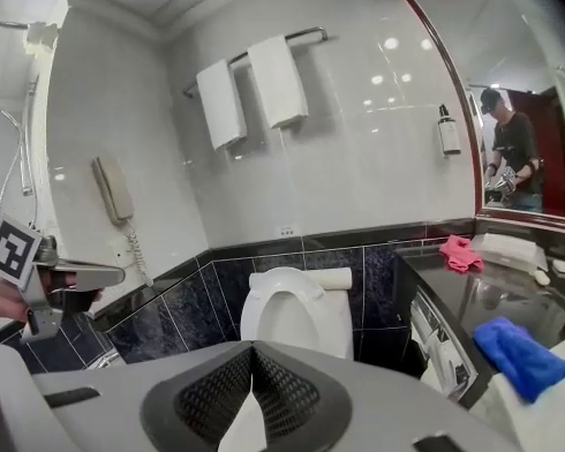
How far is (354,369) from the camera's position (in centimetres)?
6.4

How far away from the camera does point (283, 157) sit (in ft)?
2.107

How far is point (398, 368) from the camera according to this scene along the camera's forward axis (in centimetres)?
68.7

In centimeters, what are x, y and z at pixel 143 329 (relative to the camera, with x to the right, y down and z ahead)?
(-44.1, 32.3, 38.8)

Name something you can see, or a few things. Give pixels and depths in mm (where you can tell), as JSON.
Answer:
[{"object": "blue cloth", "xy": [517, 356]}, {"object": "toilet", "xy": [298, 303], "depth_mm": 515}]

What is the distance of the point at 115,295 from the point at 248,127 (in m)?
0.743

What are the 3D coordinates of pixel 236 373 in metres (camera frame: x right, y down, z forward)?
(-0.023, 0.081, 0.074)

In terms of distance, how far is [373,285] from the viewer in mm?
655

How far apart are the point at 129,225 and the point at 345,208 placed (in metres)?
0.712

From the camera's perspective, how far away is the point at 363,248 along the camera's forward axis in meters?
0.638

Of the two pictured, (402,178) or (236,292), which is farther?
(236,292)

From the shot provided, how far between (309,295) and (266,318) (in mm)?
182

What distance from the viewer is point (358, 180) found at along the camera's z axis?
60.1cm

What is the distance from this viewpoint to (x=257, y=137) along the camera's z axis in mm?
646

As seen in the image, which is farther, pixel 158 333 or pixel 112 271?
pixel 158 333

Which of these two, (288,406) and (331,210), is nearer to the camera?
(288,406)

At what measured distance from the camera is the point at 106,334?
272mm

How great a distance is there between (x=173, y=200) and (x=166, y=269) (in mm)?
288
